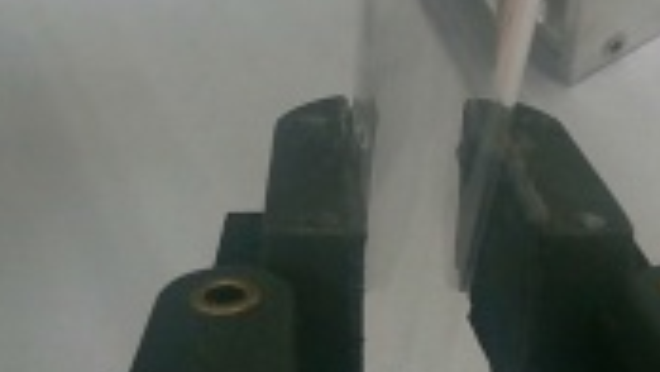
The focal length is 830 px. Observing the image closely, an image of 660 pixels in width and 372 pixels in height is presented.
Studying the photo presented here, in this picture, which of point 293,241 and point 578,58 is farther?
point 578,58

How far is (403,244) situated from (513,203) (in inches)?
0.54

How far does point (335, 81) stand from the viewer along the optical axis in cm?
26.2

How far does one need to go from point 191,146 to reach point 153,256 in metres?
0.039

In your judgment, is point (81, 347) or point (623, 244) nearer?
point (623, 244)

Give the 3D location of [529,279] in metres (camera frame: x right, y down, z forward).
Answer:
(0.019, 0.009, 0.079)

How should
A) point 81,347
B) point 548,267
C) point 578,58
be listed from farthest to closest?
point 578,58, point 81,347, point 548,267

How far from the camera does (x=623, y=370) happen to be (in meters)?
0.073

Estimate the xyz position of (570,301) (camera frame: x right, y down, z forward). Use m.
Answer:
(0.023, 0.011, 0.078)

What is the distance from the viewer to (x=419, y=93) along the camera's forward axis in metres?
0.076

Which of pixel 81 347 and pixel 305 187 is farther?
pixel 81 347

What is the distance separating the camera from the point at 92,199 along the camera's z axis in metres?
0.247

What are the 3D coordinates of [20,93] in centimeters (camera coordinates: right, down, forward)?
(-10.3, -3.1, 27.9)

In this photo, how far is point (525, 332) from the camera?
0.261 feet

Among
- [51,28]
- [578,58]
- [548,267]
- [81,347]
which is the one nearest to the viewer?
[548,267]

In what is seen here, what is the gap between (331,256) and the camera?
3.05 inches

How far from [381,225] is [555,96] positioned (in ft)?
0.568

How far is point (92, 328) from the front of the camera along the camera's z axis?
22.1cm

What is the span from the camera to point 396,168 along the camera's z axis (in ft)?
0.269

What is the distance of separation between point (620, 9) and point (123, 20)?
168 millimetres

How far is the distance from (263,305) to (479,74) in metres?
0.028

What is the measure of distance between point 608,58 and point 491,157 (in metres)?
0.183

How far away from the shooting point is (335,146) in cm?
9.1
